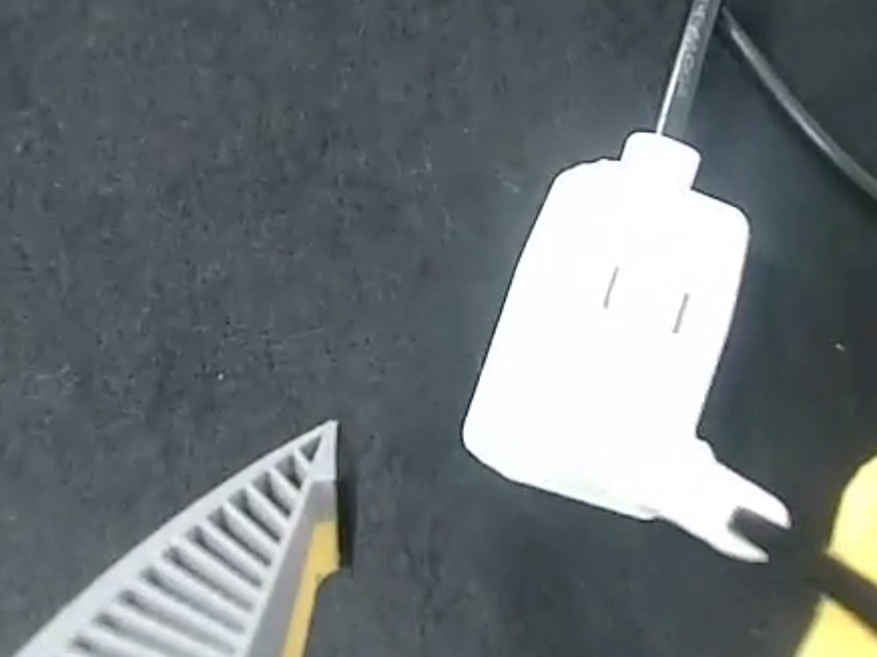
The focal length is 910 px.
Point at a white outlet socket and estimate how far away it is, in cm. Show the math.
Position in the image: (617, 334)
Opposite edges: (612, 511), (720, 202)
Size in pixels = sqrt((720 - 612)^2 + (511 - 202)^2) = 327 px
Physical size ≈ 4.7 cm
Depth = focal length * physical size / size in pixels = 910 * 4.7 / 327 = 13.1 cm
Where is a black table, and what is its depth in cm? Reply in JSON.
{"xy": [73, 141], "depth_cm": 17.4}
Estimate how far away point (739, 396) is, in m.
0.151
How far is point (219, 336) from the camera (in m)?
0.166
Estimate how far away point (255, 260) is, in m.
0.167
